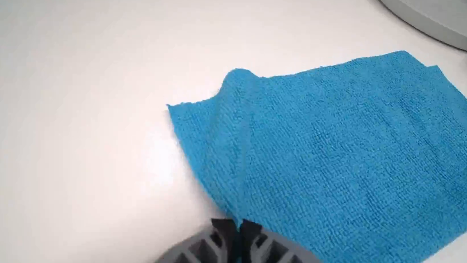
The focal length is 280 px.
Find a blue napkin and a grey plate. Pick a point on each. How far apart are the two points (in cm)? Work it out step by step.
Blue napkin: pixel (359, 160), depth ≈ 15.8 cm
Grey plate: pixel (428, 1), depth ≈ 31.9 cm
Gap in the image plane ≈ 26.5 cm
Depth gap = 31.9 - 15.8 = 16.1 cm
Distance = sqrt(gap in the image plane^2 + depth gap^2) = sqrt(26.5^2 + 16.1^2) = 31.0 cm
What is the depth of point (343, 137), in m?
0.17
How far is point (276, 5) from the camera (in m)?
0.26
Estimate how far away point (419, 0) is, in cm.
31.6
